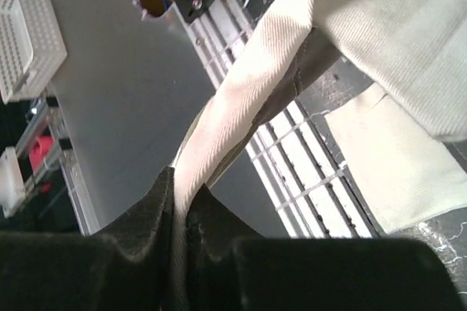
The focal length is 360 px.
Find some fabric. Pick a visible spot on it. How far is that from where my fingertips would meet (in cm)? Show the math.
Where the fingertips would meet: at (181, 172), depth ~ 14.9 cm
Fabric: at (410, 181), depth ~ 32.6 cm
Ahead = object depth - fingertip depth = 32.6 - 14.9 = 17.7 cm
Right of the fingertips ~ 20.8 cm
Down from the fingertips ~ 3.2 cm
Distance = sqrt(ahead**2 + right**2 + down**2) = sqrt(17.7**2 + 20.8**2 + 3.2**2) = 27.5 cm
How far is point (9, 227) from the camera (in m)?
3.07
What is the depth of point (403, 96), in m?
0.12
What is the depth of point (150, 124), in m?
0.60
